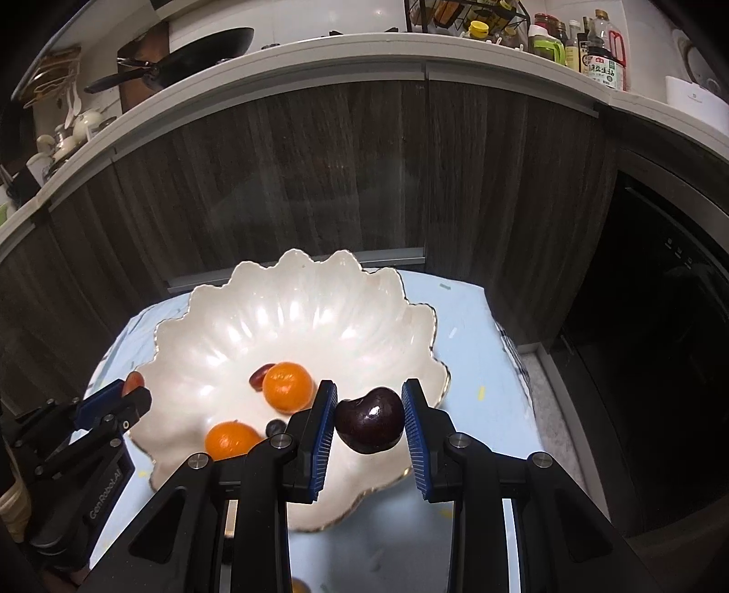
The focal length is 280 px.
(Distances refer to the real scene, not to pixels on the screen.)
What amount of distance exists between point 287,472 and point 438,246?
51.3cm

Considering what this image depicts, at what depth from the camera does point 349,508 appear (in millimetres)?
133

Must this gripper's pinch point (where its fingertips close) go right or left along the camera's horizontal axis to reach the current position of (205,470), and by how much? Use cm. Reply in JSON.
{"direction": "left", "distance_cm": 4.5}

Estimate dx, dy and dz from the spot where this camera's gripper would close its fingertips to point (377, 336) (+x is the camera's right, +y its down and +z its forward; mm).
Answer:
(7, -14, 147)

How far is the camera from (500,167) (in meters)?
0.41

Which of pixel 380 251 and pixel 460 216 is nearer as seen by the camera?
pixel 460 216

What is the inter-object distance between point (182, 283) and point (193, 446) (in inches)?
18.53

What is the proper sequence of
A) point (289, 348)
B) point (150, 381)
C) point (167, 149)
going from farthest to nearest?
point (167, 149), point (289, 348), point (150, 381)

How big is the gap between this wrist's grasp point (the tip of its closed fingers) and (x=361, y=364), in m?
0.14

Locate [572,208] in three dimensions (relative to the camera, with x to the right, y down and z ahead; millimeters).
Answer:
(428, -222, 450)

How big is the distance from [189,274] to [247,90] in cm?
40.3

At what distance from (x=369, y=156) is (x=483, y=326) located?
0.31 m

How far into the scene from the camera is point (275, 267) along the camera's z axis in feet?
1.03

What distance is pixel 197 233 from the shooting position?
1.524 ft

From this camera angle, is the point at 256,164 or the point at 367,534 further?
the point at 256,164

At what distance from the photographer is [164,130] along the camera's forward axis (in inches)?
12.17

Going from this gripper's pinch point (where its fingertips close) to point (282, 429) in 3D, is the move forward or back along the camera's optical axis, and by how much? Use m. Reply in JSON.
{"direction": "forward", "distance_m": 0.086}

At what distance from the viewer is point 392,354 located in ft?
0.84

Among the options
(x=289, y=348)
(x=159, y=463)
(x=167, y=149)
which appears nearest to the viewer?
(x=159, y=463)

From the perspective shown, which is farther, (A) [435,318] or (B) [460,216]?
(B) [460,216]

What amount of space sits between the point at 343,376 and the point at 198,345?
16.8 cm

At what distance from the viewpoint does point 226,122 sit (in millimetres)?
329

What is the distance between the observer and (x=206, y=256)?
0.50 m

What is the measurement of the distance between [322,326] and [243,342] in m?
0.10

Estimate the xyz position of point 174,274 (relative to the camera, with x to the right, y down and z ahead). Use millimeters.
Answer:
(-440, -89, 522)

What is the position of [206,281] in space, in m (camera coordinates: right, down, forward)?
(-0.348, -0.070, 0.529)

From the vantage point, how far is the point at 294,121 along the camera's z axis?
1.137 ft
